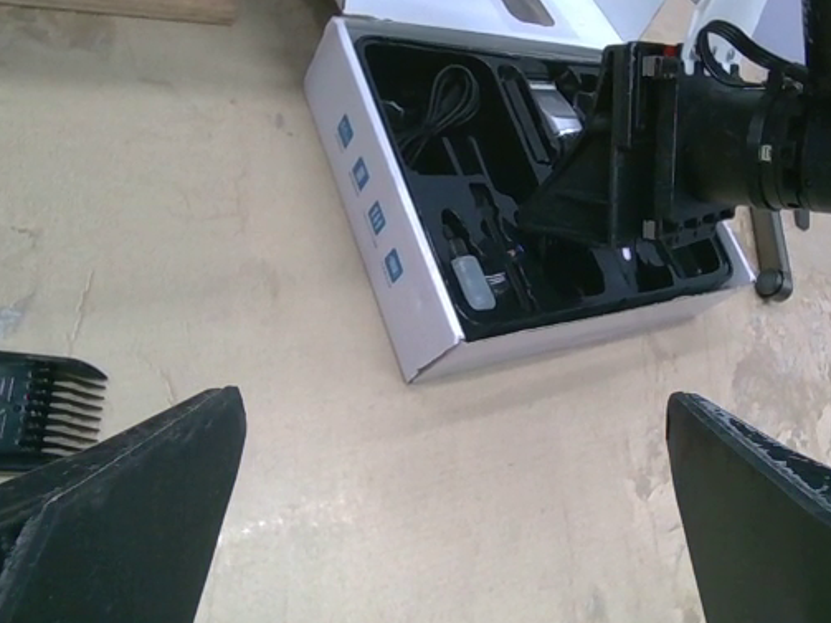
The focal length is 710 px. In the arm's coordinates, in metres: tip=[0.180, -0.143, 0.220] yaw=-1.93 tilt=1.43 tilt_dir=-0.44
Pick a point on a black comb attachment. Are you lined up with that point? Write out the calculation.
Black comb attachment: pixel (28, 425)
Going straight down, the gripper lands at: (217, 578)
Gap right in the image: about -0.086 m
Gap up in the image: about 0.048 m
Image right, in the arm's axes = (cos(yaw), sin(yaw)) = (cos(-1.93), sin(-1.93)) = (-0.352, -0.936)
Image up, in the arm's axes = (-sin(yaw), cos(yaw)) = (0.936, -0.352)
Move = gap right * image right + gap up * image up = -0.086 * (-0.352, -0.936) + 0.048 * (0.936, -0.352) = (0.075, 0.064) m
Goal = tip + move = (0.180, -0.143) + (0.075, 0.064) = (0.255, -0.079) m
Distance to move = sqrt(0.075^2 + 0.064^2) = 0.099 m
Lined up (within 0.02 m)? 0.099 >= 0.02, so no
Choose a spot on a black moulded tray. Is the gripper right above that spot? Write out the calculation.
Black moulded tray: pixel (554, 280)
Going straight down, the gripper lands at: (217, 578)
Gap right in the image: about 0.147 m
Gap up in the image: about 0.171 m
Image right, in the arm's axes = (cos(yaw), sin(yaw)) = (cos(-1.93), sin(-1.93)) = (-0.352, -0.936)
Image up, in the arm's axes = (-sin(yaw), cos(yaw)) = (0.936, -0.352)
Move = gap right * image right + gap up * image up = 0.147 * (-0.352, -0.936) + 0.171 * (0.936, -0.352) = (0.108, -0.198) m
Goal = tip + move = (0.180, -0.143) + (0.108, -0.198) = (0.288, -0.341) m
Distance to move = sqrt(0.108^2 + (-0.198)^2) = 0.226 m
Lined up (within 0.02 m)? 0.226 >= 0.02, so no
